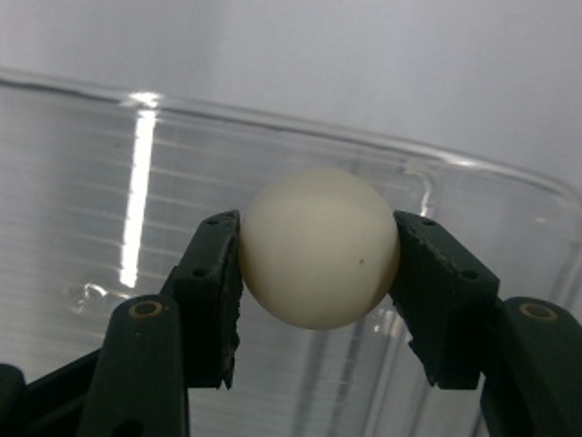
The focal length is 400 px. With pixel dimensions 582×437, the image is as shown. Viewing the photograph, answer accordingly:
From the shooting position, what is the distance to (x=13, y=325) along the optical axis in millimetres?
169

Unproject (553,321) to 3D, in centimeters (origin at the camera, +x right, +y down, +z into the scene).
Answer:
(4.3, 1.7, 6.6)

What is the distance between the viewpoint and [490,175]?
0.492 feet

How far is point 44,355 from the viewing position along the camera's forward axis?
0.172 metres

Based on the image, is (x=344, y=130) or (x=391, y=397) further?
(x=391, y=397)

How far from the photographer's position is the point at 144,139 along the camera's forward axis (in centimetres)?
14.8

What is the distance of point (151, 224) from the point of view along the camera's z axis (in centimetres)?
15.6

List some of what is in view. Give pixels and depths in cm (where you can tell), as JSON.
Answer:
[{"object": "white ball", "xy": [319, 246], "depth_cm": 7.3}, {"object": "clear plastic tray", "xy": [33, 210]}]

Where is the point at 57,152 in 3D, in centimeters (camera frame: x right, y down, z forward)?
(-9.0, -2.6, 15.0)

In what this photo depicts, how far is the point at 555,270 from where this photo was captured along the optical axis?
0.157m

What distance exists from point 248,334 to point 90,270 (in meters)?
0.071

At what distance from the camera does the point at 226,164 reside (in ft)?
0.492

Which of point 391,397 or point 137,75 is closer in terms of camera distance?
point 137,75

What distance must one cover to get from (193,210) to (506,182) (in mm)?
120

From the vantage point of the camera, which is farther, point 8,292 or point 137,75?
point 8,292

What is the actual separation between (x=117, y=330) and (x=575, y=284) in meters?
0.171

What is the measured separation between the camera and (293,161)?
14.9 cm

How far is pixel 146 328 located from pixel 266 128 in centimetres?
9.9
